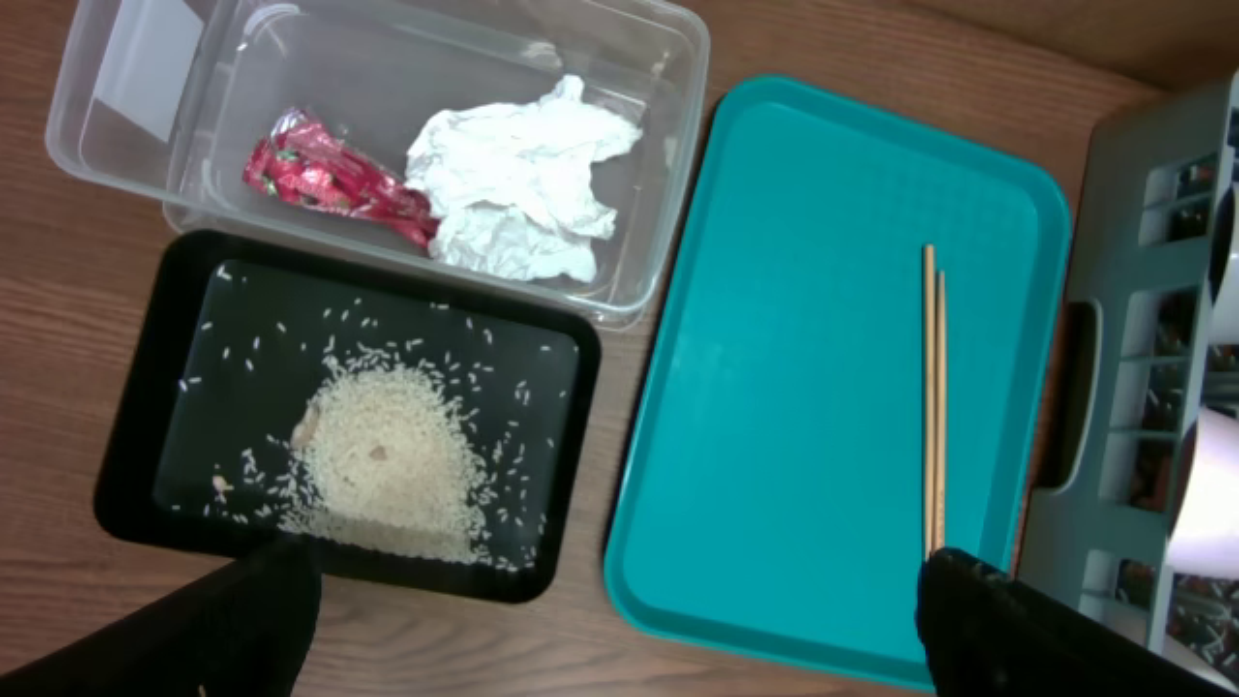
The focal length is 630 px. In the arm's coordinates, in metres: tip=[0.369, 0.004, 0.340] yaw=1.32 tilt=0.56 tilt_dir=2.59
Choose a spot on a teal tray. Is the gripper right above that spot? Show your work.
Teal tray: at (763, 548)
Going straight down, the gripper lands at: (527, 437)
Offset right in the image ~ 0.171 m
Offset up in the image ~ -0.081 m
Image right, in the arm's axes = (cos(yaw), sin(yaw)) = (cos(1.32), sin(1.32)) = (0.248, 0.969)
Image up, in the arm's axes = (-sin(yaw), cos(yaw)) = (-0.969, 0.248)
Move = offset right * image right + offset up * image up = 0.171 * (0.248, 0.969) + (-0.081) * (-0.969, 0.248) = (0.121, 0.146) m
Goal = tip + move = (0.369, 0.004) + (0.121, 0.146) = (0.490, 0.150) m
Distance to move = sqrt(0.121**2 + 0.146**2) = 0.190 m
Lined up (within 0.02 m)? 0.190 >= 0.02, so no
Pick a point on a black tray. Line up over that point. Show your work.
Black tray: at (186, 426)
Going straight down, the gripper lands at: (527, 437)
Offset right in the image ~ -0.217 m
Offset up in the image ~ 0.007 m
Image right, in the arm's axes = (cos(yaw), sin(yaw)) = (cos(1.32), sin(1.32)) = (0.248, 0.969)
Image up, in the arm's axes = (-sin(yaw), cos(yaw)) = (-0.969, 0.248)
Move = offset right * image right + offset up * image up = -0.217 * (0.248, 0.969) + 0.007 * (-0.969, 0.248) = (-0.061, -0.209) m
Goal = tip + move = (0.369, 0.004) + (-0.061, -0.209) = (0.308, -0.205) m
Distance to move = sqrt((-0.061)**2 + (-0.209)**2) = 0.218 m
Lined up to begin with (within 0.02 m)? 0.218 >= 0.02, so no
